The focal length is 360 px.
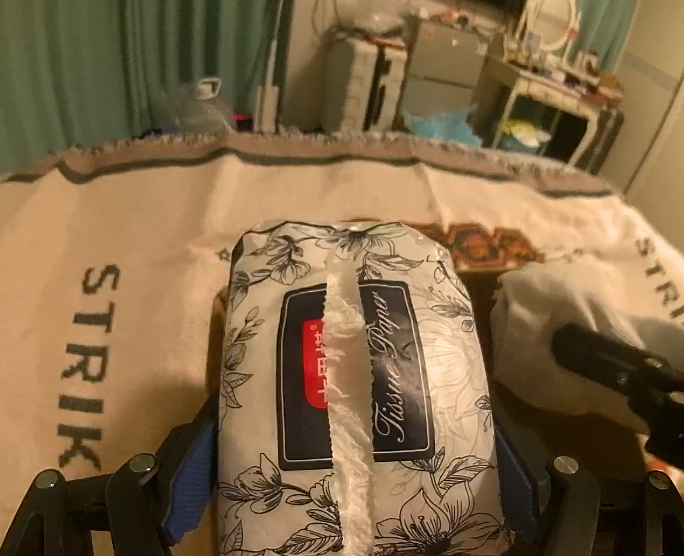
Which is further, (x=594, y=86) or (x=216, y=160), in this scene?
(x=594, y=86)

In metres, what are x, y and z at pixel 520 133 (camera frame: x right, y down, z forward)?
(1.040, -0.865, 1.810)

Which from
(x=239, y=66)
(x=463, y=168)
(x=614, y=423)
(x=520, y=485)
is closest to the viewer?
(x=520, y=485)

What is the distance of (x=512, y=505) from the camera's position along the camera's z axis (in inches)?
2.56

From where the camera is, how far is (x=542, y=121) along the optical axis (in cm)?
201.2

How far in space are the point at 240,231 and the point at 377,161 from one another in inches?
8.16

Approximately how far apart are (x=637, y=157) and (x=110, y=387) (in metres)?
2.854

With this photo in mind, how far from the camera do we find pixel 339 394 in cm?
8.1

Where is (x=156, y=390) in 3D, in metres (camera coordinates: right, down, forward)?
(-0.136, 0.080, 0.229)

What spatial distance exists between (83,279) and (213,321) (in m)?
0.208

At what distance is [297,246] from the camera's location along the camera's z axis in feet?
0.361

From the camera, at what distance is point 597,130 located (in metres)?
1.785

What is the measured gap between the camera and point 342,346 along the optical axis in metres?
0.088

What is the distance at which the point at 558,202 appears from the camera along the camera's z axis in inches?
19.11

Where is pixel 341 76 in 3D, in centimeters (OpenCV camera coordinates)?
(-0.6, -95.6, 152.1)

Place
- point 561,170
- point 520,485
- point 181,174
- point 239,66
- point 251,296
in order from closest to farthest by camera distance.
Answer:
point 520,485, point 251,296, point 181,174, point 561,170, point 239,66

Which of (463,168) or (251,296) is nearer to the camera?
(251,296)

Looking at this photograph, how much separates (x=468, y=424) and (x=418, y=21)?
177.3cm

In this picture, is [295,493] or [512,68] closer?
[295,493]

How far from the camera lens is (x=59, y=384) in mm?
214

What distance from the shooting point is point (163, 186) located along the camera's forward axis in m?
0.352

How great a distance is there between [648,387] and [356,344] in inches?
3.96

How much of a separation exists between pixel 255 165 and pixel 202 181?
6.9 centimetres
